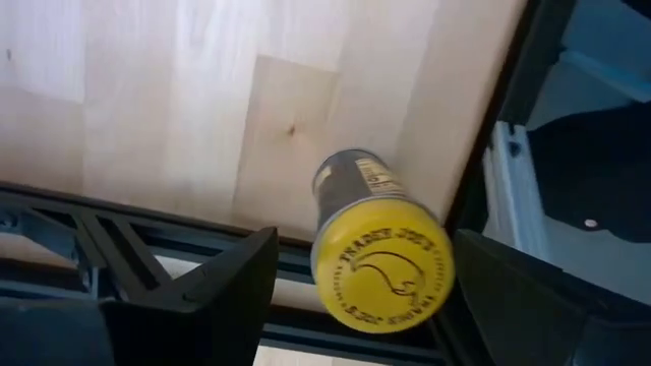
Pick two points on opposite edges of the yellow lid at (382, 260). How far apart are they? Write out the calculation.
Actual size ≈ 4.7 cm
Edges: (374, 199), (393, 331)
Size in pixels = √((393 − 374)² + (331 − 199)²) = 133 px
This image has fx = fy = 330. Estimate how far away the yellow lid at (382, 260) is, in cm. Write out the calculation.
Distance from the camera = focal length × actual size / size in pixels = 330 × 4.7 / 133 = 11.7 cm
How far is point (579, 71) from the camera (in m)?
0.194
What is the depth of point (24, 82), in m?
0.187
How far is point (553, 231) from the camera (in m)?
0.224
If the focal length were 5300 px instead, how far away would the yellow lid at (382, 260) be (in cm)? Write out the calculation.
Distance from the camera = focal length × actual size / size in pixels = 5300 × 4.7 / 133 = 187.3 cm
